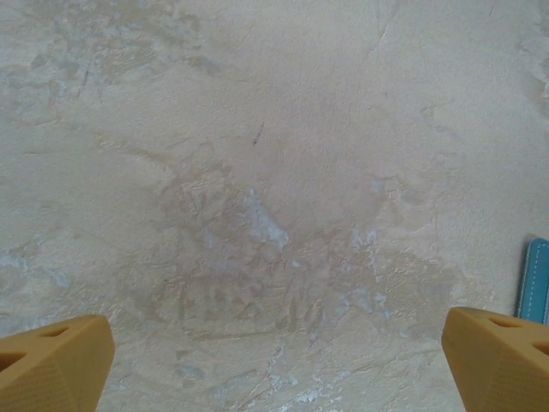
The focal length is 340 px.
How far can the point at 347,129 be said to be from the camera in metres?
0.195

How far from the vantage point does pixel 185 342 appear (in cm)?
15.7

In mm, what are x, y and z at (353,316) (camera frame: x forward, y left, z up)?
(168, -42, -57)

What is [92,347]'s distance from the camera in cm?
8.7

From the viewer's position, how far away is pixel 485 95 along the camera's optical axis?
0.212m

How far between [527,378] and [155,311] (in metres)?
0.142

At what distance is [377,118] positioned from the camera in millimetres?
199

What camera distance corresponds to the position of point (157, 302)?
0.523 feet

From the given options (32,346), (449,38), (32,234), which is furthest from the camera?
(449,38)

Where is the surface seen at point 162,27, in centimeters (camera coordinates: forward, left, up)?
(19.8, 6.5, 10.5)

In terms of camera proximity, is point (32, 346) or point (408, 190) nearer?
point (32, 346)

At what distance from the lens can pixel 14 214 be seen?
0.531 feet

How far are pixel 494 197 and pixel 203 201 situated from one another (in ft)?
0.550

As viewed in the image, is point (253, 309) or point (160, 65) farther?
point (160, 65)

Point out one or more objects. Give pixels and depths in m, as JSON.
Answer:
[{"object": "holder", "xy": [537, 280], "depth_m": 0.180}]

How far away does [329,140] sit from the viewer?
192mm

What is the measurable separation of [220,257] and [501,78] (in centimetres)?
21.4

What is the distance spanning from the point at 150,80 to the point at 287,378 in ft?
0.569
